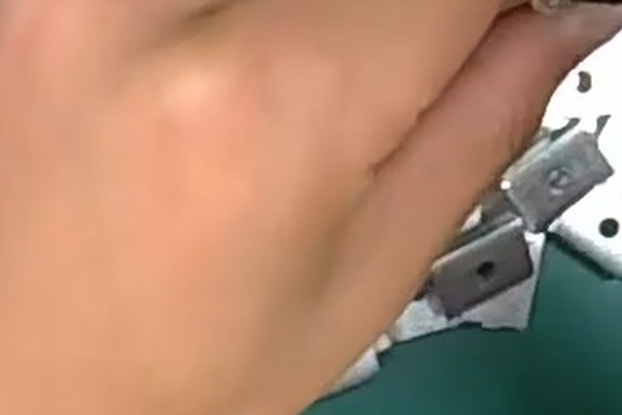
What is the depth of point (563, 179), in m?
0.294
